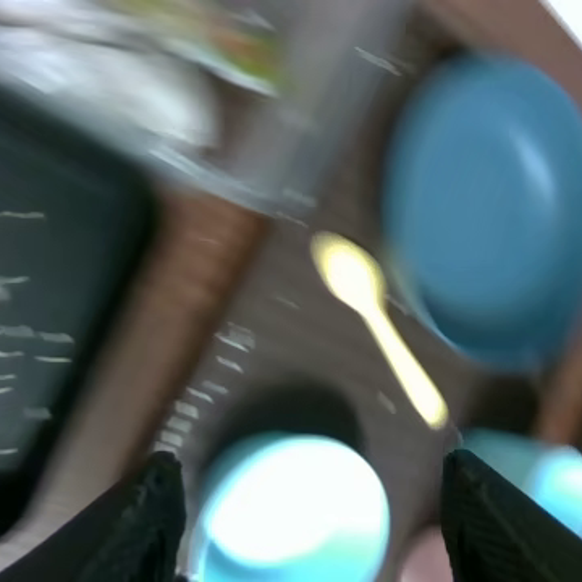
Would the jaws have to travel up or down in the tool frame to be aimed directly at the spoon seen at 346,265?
Go down.
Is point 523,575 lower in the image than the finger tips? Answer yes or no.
Yes.
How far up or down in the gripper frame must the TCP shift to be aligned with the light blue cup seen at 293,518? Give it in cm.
The gripper should go 21.4 centimetres down.
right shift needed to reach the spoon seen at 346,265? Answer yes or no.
Yes
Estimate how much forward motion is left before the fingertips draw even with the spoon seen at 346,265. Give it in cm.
Something like 24.7 centimetres.
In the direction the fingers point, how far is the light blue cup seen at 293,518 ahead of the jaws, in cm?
The light blue cup seen at 293,518: 17.4 centimetres.
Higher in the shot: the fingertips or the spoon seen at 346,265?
In the shot, the spoon seen at 346,265 appears higher than the fingertips.
